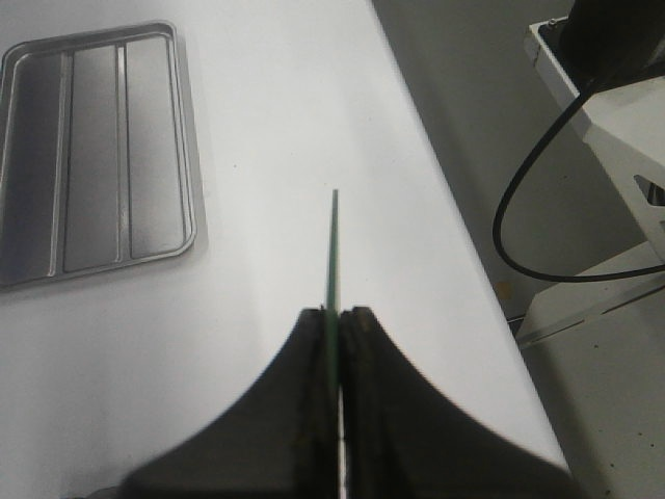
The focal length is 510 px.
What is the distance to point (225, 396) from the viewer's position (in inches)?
11.70

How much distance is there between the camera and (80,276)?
329 millimetres

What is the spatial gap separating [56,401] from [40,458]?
30mm

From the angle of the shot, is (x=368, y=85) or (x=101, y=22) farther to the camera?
(x=101, y=22)

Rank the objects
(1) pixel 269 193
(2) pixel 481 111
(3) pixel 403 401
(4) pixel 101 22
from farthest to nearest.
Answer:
(2) pixel 481 111 > (4) pixel 101 22 > (1) pixel 269 193 > (3) pixel 403 401

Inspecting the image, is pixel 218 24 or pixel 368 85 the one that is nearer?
pixel 368 85

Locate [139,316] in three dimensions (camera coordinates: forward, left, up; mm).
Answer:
(320, 120, -55)

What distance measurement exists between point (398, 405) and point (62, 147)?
1.250ft

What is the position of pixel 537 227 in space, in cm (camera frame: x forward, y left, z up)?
(113.5, -45.1, 0.3)

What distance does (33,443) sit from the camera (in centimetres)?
28.4

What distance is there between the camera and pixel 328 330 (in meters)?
0.102

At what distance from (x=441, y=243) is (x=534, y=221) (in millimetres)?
880

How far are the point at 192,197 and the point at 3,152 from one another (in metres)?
0.143

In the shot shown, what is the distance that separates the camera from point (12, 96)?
40.2 centimetres

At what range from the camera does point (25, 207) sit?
354 millimetres

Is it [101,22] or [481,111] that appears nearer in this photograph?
[101,22]

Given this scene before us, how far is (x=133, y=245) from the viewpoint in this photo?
34.2 centimetres

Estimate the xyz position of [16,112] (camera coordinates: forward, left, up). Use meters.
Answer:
(0.394, 0.242, 0.088)

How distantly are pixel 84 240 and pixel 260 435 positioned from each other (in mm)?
319

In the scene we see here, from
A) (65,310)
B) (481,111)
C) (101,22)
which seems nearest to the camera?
(65,310)

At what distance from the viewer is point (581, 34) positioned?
397mm

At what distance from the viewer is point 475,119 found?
4.159 feet

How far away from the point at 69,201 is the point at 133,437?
0.553ft
